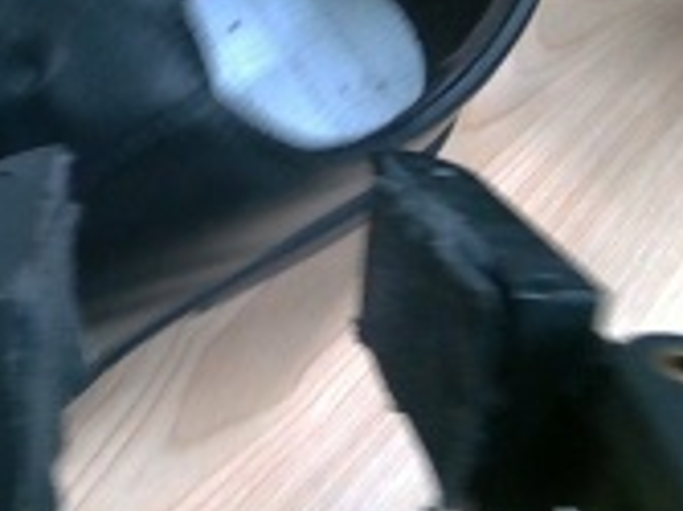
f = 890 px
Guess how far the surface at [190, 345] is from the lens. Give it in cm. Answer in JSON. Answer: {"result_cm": 21.9}
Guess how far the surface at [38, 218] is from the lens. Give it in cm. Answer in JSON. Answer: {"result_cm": 8.3}
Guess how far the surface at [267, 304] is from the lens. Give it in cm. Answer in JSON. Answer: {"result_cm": 23.1}
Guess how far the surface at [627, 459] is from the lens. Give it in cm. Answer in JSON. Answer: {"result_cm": 7.4}
